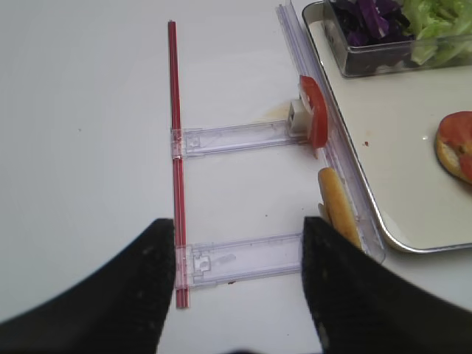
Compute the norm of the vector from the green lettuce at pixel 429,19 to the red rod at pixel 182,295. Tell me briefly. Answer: 17.0 inches or so.
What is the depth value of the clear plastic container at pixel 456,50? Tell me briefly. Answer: 17.4 inches, roughly.
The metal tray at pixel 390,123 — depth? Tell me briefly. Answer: About 16.4 inches.
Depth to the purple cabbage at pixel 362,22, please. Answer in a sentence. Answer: I'd estimate 18.1 inches.
